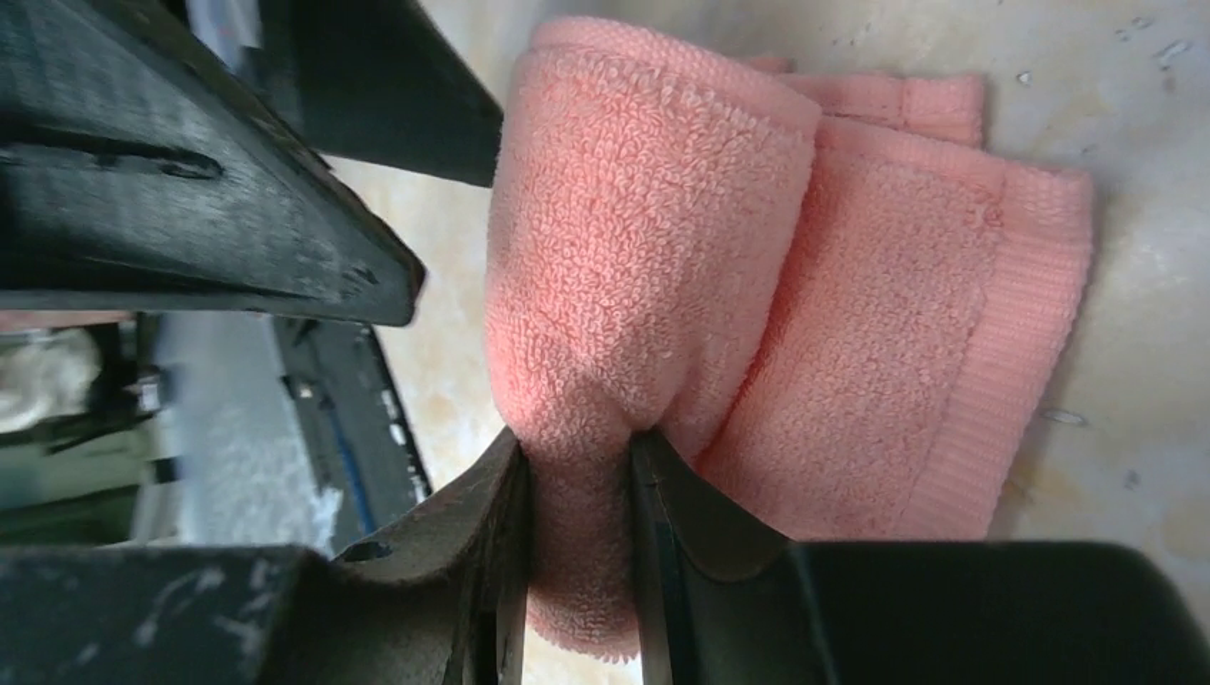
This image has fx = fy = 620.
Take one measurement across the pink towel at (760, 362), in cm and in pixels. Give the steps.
True span ≈ 9.9 cm
Endpoints: (487, 320), (1034, 405)
Span in the image = sqrt((1034 - 487)^2 + (405 - 320)^2) = 554 px
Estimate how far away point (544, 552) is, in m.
0.121
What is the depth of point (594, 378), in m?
0.113
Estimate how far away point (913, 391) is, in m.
0.114
